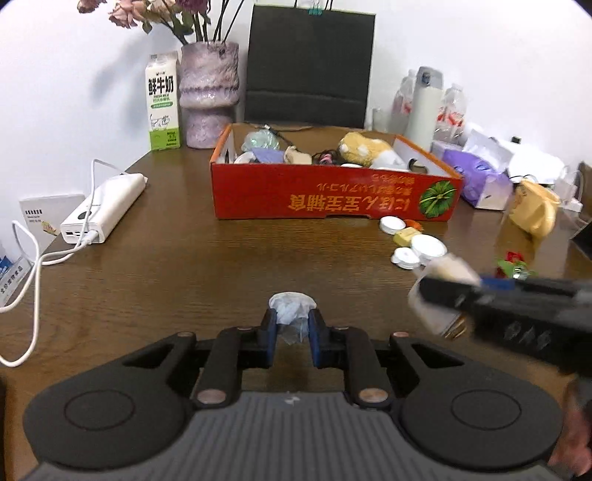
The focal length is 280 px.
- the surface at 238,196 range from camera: 30 centimeters
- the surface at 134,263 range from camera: 24 centimeters
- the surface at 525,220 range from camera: 36 centimeters
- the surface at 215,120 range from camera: 52 centimeters
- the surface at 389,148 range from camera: 45 centimeters
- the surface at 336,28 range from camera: 41 centimeters
